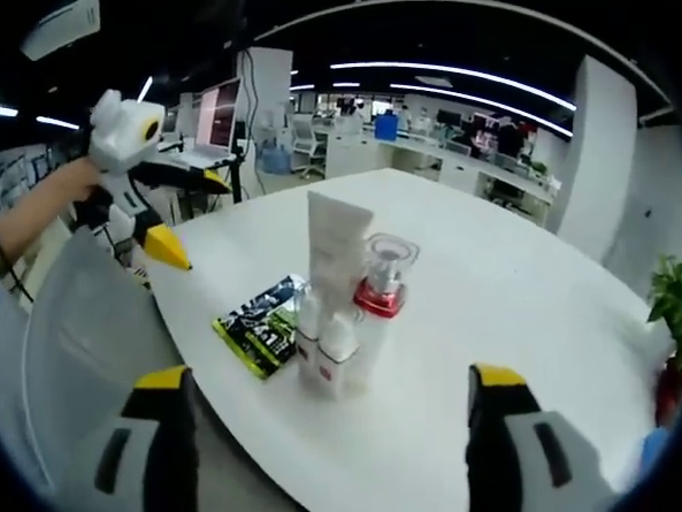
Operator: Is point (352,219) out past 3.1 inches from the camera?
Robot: Yep
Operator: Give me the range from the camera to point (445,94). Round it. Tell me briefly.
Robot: In camera coordinates, point (445,94) has a depth of 166 inches.
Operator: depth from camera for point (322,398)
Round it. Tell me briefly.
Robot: Point (322,398) has a depth from the camera of 9 inches.
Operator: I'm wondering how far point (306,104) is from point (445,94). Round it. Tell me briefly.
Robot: The distance of point (445,94) from point (306,104) is about 128 inches.
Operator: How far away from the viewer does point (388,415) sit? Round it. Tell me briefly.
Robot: The range from the camera to point (388,415) is 8 inches.
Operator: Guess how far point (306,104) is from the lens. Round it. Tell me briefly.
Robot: In this image, the depth of point (306,104) is roughly 193 inches.
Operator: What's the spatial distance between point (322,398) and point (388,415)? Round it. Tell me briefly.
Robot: Going straight from point (322,398) to point (388,415) covers 3 inches.
